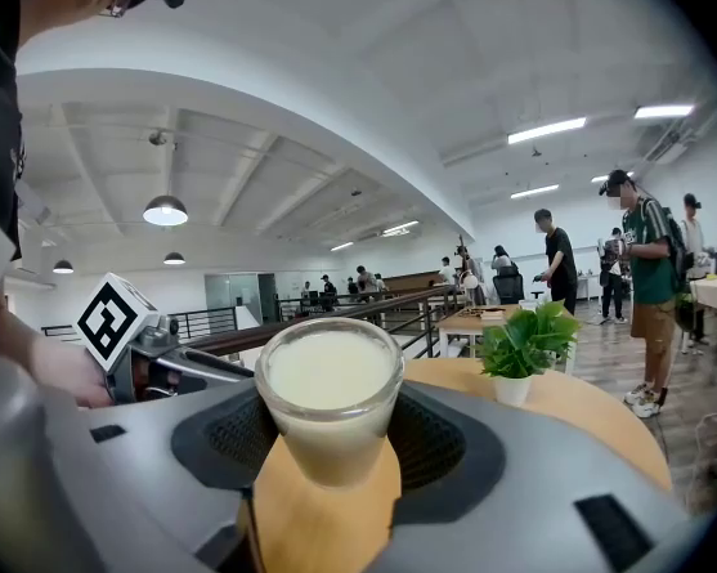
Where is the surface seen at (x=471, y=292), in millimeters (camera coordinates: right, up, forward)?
(1601, -87, 2580)

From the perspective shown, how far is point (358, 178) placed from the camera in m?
3.87

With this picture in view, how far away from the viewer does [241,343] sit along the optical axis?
2.136 ft

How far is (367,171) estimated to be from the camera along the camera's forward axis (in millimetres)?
1662

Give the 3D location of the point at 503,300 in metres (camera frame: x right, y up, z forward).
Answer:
(2.146, -0.200, 2.550)

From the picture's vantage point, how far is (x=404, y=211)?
5.77 m

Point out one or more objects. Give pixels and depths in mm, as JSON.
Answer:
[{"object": "cup", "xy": [330, 390], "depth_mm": 64}]

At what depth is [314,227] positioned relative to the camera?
601.6 centimetres

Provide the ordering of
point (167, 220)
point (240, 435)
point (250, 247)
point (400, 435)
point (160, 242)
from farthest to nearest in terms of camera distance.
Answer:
point (250, 247) > point (160, 242) > point (167, 220) > point (400, 435) > point (240, 435)

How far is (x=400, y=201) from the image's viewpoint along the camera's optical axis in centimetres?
507.1

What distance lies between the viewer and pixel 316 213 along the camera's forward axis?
17.364 feet

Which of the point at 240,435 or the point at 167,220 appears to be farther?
the point at 167,220

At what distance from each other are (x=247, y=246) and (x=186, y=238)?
1977mm

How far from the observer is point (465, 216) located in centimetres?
446.0

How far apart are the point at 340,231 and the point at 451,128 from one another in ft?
14.98

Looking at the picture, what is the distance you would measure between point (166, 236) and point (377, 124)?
19.921 ft

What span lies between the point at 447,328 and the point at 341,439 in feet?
5.14

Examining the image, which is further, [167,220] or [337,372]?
[167,220]
